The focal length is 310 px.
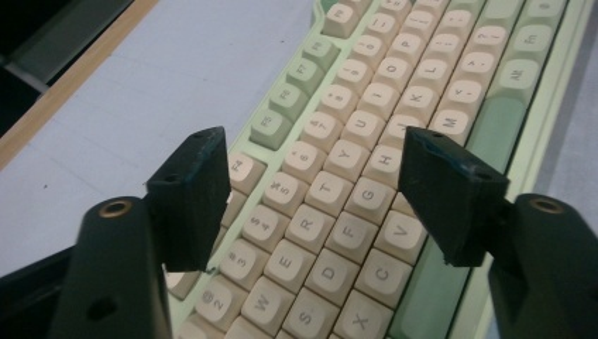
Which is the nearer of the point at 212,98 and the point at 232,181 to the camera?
the point at 232,181

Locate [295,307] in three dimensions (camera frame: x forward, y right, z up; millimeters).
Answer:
(123, -2, -55)

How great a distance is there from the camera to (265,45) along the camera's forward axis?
0.26 meters

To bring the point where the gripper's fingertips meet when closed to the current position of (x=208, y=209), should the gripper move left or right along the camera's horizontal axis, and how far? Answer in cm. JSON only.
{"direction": "left", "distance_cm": 3.0}

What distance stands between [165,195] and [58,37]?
1684 millimetres

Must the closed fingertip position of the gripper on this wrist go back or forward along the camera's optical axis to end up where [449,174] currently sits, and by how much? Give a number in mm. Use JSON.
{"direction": "back", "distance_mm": 27}

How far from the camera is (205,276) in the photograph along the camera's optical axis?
0.14 metres

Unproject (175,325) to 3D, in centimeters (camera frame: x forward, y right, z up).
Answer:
(13.5, -5.5, -6.9)

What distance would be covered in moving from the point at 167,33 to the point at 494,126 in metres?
0.31

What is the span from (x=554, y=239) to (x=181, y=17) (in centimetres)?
36.0

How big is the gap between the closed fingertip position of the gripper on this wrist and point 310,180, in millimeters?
41

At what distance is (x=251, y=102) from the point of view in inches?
9.03

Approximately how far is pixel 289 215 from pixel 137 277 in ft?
0.30

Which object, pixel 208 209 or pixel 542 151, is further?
pixel 542 151

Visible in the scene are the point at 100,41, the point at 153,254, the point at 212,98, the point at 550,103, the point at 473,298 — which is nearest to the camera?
the point at 153,254

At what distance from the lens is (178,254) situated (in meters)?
0.08

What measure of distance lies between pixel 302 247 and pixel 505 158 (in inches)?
3.71

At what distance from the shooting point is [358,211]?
0.439 feet

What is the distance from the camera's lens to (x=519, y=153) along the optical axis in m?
0.13

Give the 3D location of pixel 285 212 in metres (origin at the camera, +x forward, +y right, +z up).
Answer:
(0.142, -0.006, -0.020)

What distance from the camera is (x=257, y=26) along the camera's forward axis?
0.899 ft

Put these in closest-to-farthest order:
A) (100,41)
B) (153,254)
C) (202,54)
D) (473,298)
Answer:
(153,254)
(473,298)
(202,54)
(100,41)

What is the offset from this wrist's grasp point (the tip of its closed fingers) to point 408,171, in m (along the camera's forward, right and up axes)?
(-0.005, 0.032, -0.005)

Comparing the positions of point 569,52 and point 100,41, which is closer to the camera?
point 569,52

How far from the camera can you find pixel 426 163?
3.60 inches

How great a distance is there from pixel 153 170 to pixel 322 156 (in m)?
0.14

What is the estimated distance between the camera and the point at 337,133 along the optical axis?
0.510 feet
